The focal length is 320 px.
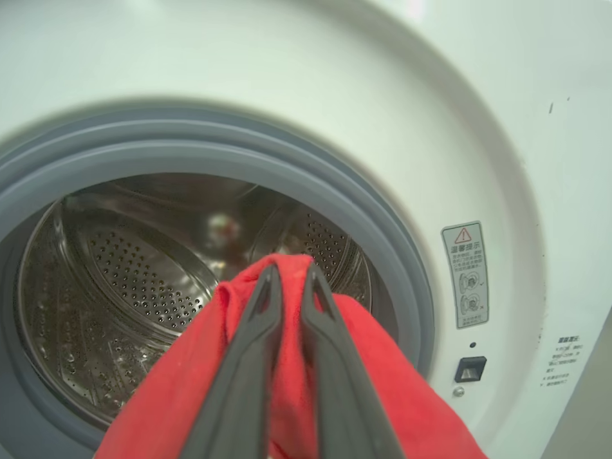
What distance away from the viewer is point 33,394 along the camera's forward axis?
23.4cm

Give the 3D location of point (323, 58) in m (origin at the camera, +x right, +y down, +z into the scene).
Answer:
(0.008, -0.081, 0.151)

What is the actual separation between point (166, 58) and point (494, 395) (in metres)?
0.322

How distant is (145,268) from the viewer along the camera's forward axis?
0.537 meters

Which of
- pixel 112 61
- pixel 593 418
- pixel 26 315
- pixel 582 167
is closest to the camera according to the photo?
pixel 112 61

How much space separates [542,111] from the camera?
0.166 m

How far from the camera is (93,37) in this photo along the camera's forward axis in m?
0.130

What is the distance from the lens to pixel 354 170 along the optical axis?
0.571 ft

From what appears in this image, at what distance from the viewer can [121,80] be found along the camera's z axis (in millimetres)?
137

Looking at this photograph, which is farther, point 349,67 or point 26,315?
point 26,315

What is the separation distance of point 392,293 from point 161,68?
7.05 inches

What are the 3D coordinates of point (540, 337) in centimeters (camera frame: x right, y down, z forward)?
(16.6, 7.7, 21.9)

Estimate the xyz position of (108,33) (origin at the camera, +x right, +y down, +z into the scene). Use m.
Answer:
(-0.085, -0.085, 0.131)

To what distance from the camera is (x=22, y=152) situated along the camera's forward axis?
137mm

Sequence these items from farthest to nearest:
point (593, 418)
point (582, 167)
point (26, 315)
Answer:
point (593, 418)
point (26, 315)
point (582, 167)

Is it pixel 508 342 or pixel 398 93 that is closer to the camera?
pixel 398 93

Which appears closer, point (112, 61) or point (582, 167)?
point (112, 61)

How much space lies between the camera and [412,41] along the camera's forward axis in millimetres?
148

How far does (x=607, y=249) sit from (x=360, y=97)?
0.195 m

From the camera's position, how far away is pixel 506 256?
209 mm

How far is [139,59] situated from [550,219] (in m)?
0.237

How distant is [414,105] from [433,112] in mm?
12
